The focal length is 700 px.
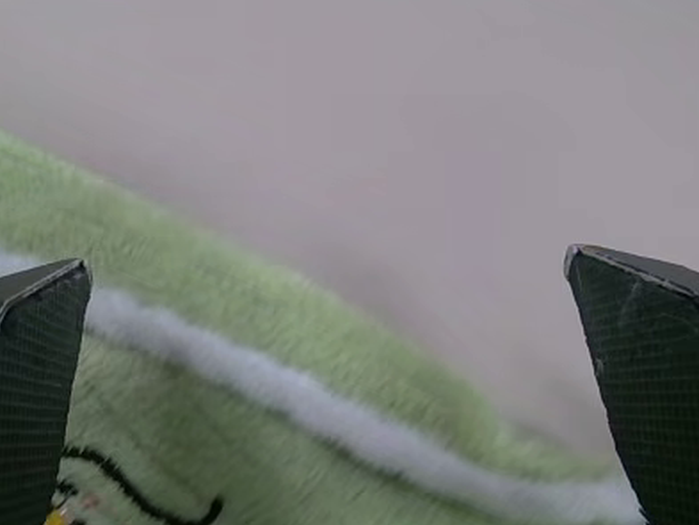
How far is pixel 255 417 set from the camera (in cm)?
13.0

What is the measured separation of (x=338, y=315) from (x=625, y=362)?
6.0 cm

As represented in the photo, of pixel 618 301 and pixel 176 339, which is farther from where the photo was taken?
pixel 176 339

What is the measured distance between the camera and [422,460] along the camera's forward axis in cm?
13.1

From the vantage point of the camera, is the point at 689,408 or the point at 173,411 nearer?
the point at 689,408

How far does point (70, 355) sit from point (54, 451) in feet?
0.045

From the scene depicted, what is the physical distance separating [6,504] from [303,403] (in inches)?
2.70

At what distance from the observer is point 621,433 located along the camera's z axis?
0.092 meters

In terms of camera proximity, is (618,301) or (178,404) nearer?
(618,301)

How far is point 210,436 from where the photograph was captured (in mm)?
128

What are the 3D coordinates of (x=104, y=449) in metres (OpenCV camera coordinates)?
(-0.044, 0.034, 0.123)

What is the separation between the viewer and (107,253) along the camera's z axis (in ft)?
0.453

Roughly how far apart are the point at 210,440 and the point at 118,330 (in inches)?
1.09

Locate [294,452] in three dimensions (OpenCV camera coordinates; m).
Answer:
(-0.010, 0.035, 0.129)

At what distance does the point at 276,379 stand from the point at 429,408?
1.14 inches

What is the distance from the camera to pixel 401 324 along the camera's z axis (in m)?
0.158

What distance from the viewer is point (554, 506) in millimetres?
133

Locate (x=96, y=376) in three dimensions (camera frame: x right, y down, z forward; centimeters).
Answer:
(-4.8, 2.2, 12.9)

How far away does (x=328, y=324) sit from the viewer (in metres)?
0.138

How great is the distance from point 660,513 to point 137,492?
0.082 metres

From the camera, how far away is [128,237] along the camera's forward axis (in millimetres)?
141
